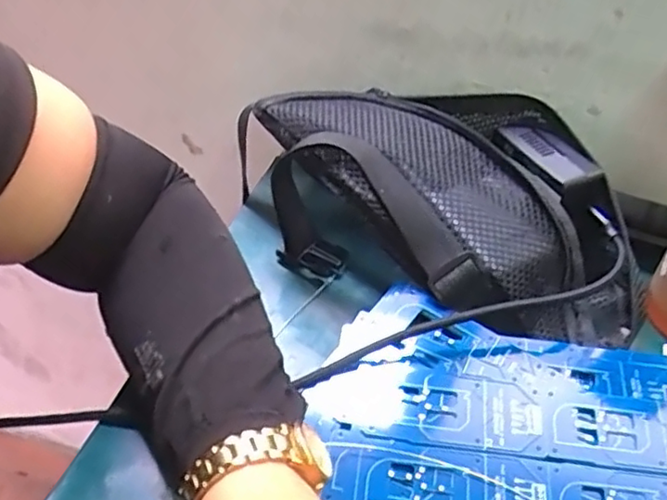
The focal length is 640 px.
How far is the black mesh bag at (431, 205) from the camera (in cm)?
40.8
